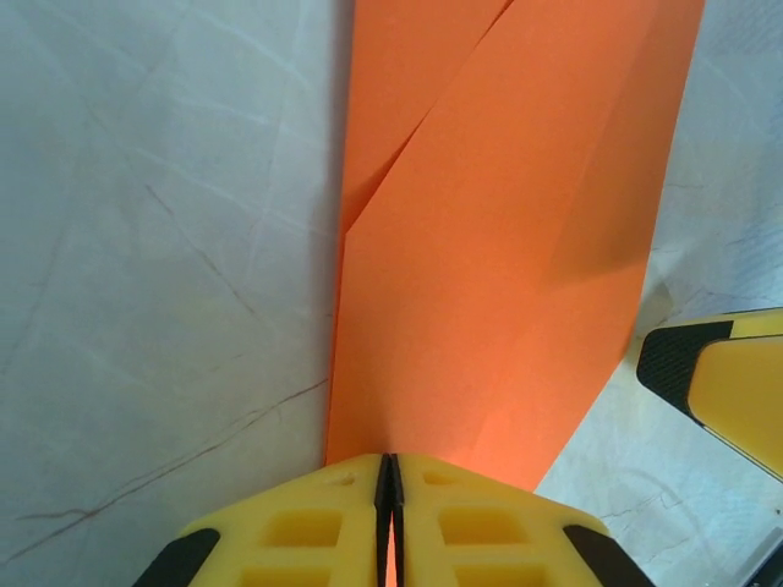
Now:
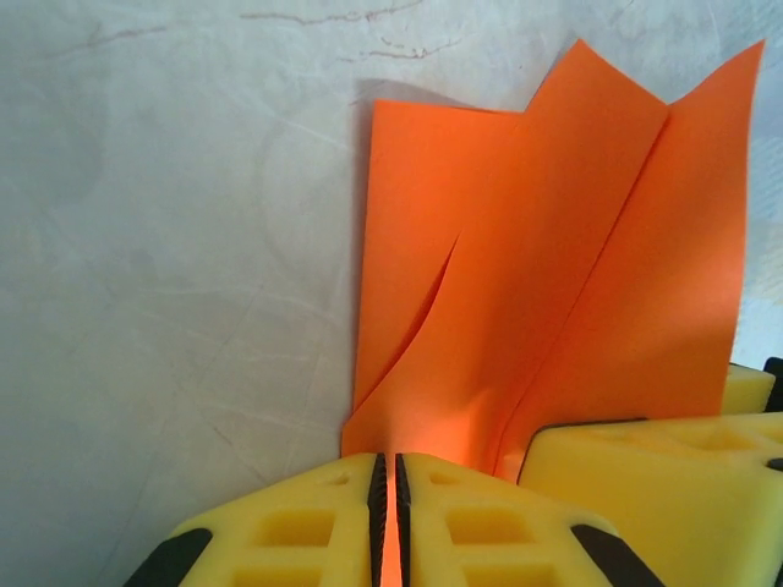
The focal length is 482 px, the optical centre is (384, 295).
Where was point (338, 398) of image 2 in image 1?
[311, 187]
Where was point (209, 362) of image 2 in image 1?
[131, 92]
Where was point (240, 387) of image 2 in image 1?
[177, 137]
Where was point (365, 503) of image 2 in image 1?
on the gripper
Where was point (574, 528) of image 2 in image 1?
on the gripper
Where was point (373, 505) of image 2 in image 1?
on the gripper
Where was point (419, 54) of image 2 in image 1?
out of view
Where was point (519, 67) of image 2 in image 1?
out of view
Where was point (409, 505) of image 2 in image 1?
on the gripper
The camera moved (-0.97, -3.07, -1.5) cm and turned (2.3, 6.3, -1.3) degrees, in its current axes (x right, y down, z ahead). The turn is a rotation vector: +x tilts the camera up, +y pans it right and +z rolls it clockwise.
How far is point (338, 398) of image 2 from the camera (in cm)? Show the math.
Same point in image 1: (311, 187)
Lens distortion: small
With the camera's turn undone = (311, 187) rotated by (-2.3, -6.3, 1.3) degrees = (259, 203)
Shift in y = 203 - 398 = -195 px
Pixels from centre = 203 - 295 = -92 px
Depth = (focal length * move down - pixels from centre * move ahead) / shift = (482 * (-3.07) - (-92) * (-1.5)) / (-195) = (-1479.74 - 138) / (-195) = -1617.74 / (-195) = 8.3 cm
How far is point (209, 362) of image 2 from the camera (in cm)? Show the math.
Same point in image 1: (131, 92)
Lens distortion: small
With the camera's turn undone = (131, 92) rotated by (-2.3, -6.3, 1.3) degrees = (69, 95)
Shift in y = 95 - 362 = -267 px
Pixels from centre = 95 - 295 = -200 px
Depth = (focal length * move down - pixels from centre * move ahead) / shift = (482 * (-3.07) - (-200) * (-1.5)) / (-267) = (-1479.74 - 300) / (-267) = -1779.74 / (-267) = 6.7 cm
